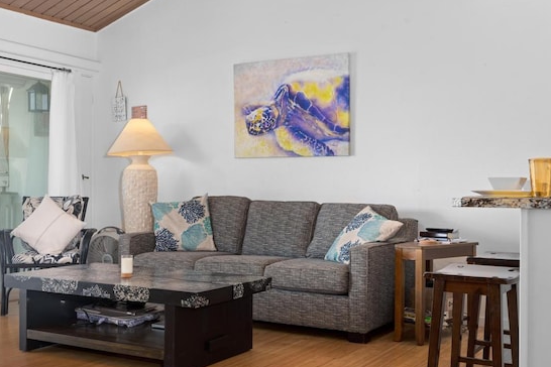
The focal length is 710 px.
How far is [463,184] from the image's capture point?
194 inches

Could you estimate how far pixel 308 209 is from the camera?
5.23 meters

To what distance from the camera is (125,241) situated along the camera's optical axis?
525cm

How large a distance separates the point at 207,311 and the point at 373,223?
1448mm

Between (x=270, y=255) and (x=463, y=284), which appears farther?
(x=270, y=255)

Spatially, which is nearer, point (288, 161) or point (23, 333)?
point (23, 333)

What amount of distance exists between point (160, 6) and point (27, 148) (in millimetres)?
1721

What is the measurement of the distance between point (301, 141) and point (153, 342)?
7.76 ft

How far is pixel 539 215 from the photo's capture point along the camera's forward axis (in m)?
2.24

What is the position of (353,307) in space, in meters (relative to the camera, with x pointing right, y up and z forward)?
(0.48, -0.75, 4.30)

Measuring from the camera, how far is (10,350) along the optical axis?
405 cm

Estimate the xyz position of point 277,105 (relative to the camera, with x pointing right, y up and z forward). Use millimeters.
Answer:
(12, 625, 5666)

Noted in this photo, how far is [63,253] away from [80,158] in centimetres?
143

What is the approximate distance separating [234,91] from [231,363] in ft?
9.07

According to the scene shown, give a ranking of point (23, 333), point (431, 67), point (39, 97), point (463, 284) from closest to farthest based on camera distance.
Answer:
point (463, 284)
point (23, 333)
point (431, 67)
point (39, 97)

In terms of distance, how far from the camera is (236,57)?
5.93m

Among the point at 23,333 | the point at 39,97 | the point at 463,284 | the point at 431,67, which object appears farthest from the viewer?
the point at 39,97

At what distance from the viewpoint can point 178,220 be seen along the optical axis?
5.48 meters

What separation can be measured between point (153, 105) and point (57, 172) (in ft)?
3.41

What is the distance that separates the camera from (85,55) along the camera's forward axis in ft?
21.4

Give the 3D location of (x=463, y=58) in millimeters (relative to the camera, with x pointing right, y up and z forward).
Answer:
(1313, 869, 4959)

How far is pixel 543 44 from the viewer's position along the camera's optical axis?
4695 millimetres

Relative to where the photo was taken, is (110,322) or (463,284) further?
(110,322)
